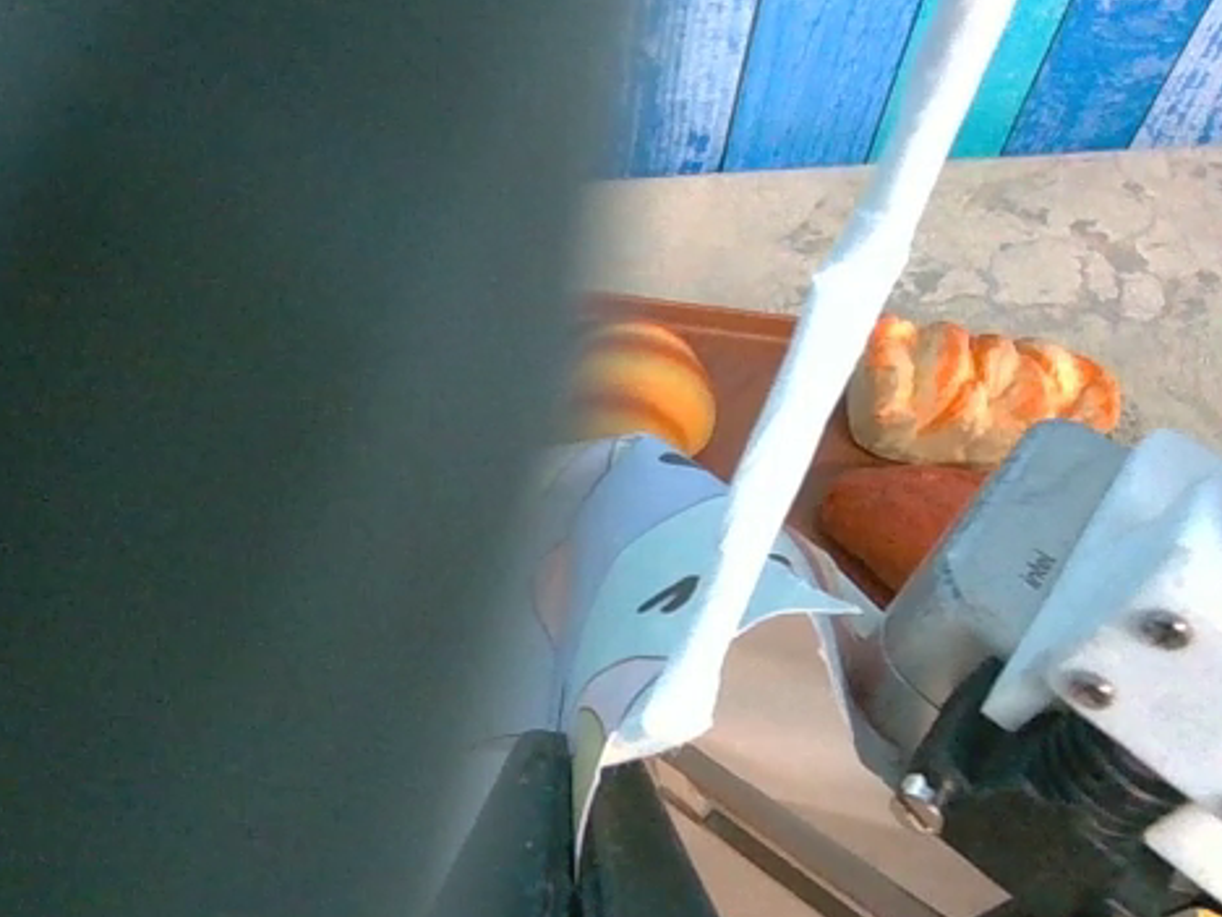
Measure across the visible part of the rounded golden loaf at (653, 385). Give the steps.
Real size ≈ 5.6 cm
Edges: (575, 372), (712, 395)
Apparent size = sqrt((712 - 575)^2 + (395 - 372)^2) = 139 px
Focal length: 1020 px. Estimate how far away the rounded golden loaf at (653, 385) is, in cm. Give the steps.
Depth = focal length * real size / apparent size = 1020 * 5.6 / 139 = 41.1 cm
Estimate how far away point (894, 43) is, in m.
0.56
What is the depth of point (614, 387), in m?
0.40
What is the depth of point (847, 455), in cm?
44.6
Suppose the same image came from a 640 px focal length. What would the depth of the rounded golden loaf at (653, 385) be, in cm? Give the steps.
Depth = focal length * real size / apparent size = 640 * 5.6 / 139 = 25.8 cm
